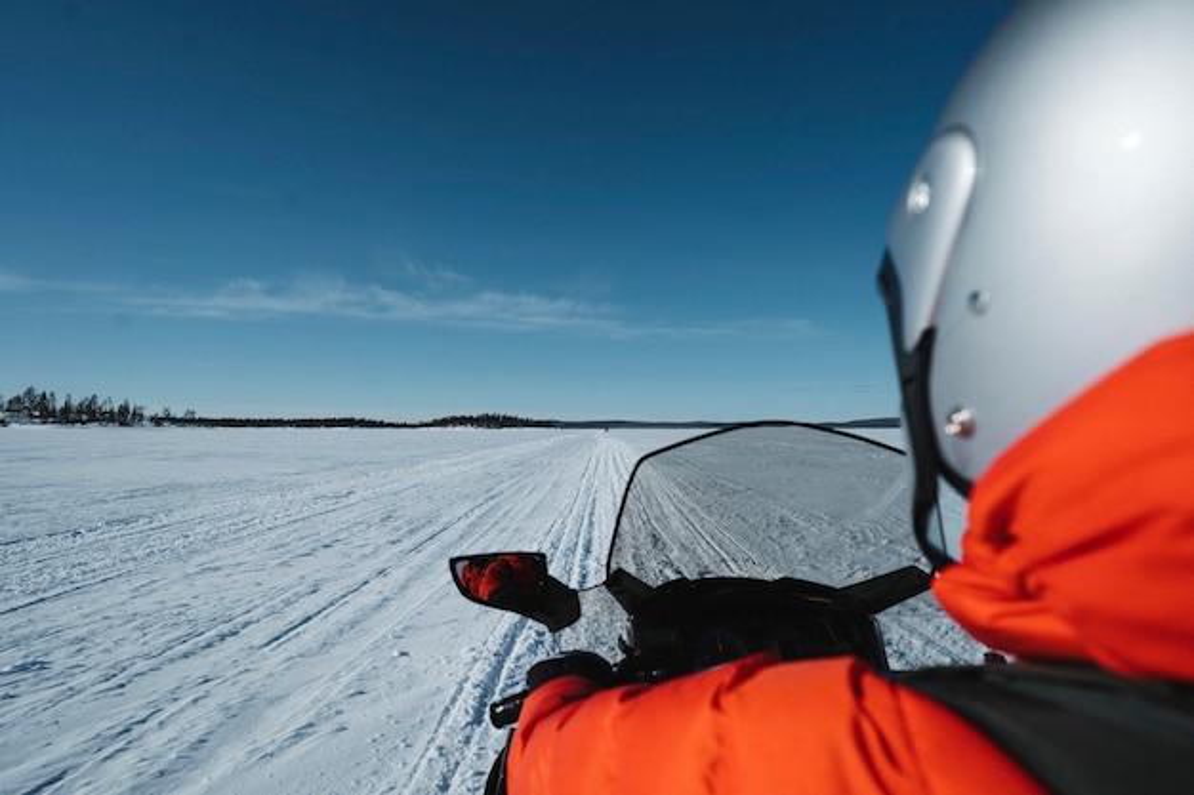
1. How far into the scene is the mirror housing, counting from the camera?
1.103 m
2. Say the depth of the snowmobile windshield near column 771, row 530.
1.287 m
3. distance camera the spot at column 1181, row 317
0.533 m
